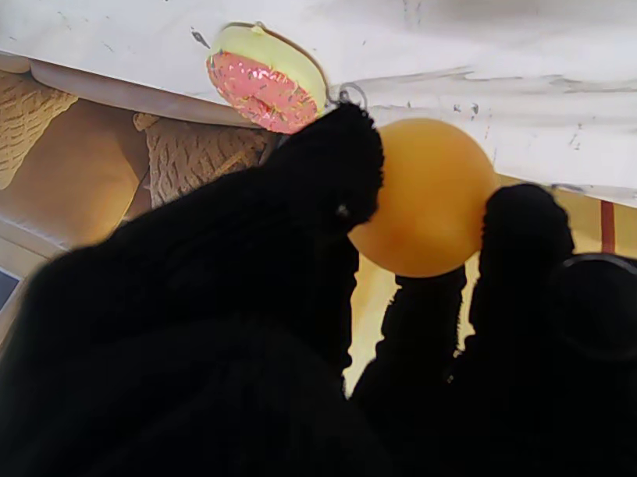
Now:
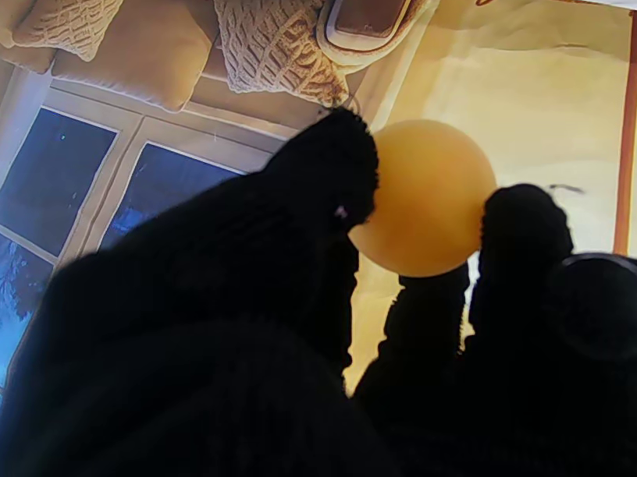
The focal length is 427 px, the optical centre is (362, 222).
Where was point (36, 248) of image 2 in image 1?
out of view
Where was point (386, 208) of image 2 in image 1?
moved
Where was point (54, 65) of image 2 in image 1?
out of view
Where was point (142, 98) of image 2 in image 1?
[54, 241]
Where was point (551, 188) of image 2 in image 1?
hidden
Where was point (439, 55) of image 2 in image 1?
hidden
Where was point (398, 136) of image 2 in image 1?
moved
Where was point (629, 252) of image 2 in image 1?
out of view
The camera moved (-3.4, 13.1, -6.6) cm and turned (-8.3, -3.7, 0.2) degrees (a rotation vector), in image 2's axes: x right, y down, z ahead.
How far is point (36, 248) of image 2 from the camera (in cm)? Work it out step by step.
Match in image 1: out of view, so can't triangulate
Depth by eye ~ 64.9 cm
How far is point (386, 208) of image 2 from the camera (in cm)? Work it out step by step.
Match in image 1: it moved, so can't triangulate
Depth by eye ~ 11.4 cm
